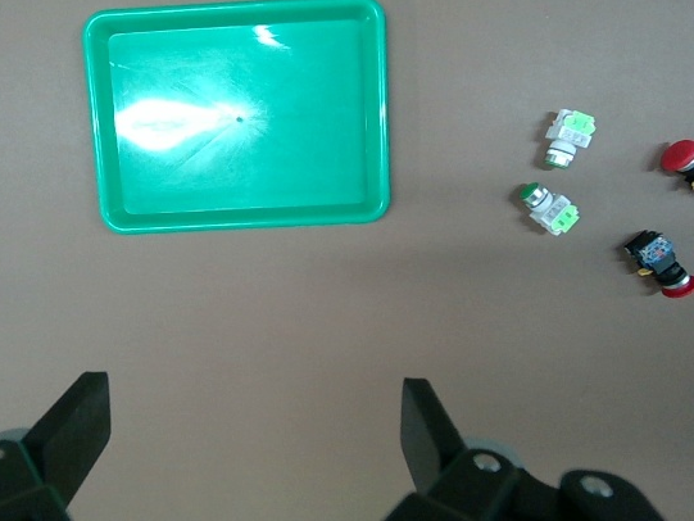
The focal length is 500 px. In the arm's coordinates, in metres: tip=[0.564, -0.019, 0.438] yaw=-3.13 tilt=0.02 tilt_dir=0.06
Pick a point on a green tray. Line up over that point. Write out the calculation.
Green tray: at (296, 150)
Where the gripper would land: (286, 237)
Gap right in the picture ≈ 0.015 m
Gap up in the picture ≈ 0.104 m
Picture right, in the arm's axes = (cos(yaw), sin(yaw)) = (cos(-3.13), sin(-3.13)) = (-1.000, -0.012)
Picture up, in the arm's axes = (-sin(yaw), cos(yaw)) = (0.012, -1.000)
Move = gap right × picture right + gap up × picture up = 0.015 × (-1.000, -0.012) + 0.104 × (0.012, -1.000) = (-0.014, -0.104) m
Goal = tip + move = (0.564, -0.019) + (-0.014, -0.104) = (0.550, -0.123) m
Length of the move = √((-0.014)² + (-0.104)²) = 0.105 m
Lined up before the move (within 0.02 m)? 0.105 ≥ 0.02, so no
